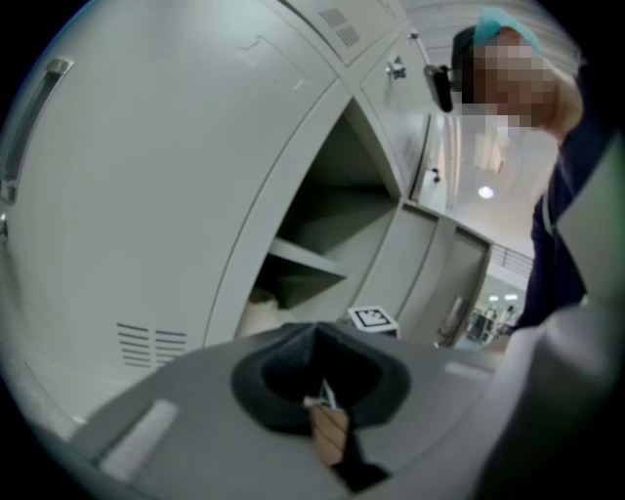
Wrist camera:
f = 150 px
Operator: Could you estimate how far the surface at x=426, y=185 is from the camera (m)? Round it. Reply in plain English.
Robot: The distance from the camera to the surface at x=426, y=185 is 0.34 m.
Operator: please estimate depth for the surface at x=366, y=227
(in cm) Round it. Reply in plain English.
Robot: The distance from the camera to the surface at x=366, y=227 is 36 cm.
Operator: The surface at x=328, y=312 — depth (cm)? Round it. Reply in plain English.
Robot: The z-distance from the camera to the surface at x=328, y=312 is 36 cm.
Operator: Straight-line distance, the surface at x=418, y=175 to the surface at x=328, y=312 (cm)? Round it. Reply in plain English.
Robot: The distance from the surface at x=418, y=175 to the surface at x=328, y=312 is 44 cm.
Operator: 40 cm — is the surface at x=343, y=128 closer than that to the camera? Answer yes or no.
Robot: yes
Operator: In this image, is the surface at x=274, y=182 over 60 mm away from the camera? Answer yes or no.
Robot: yes
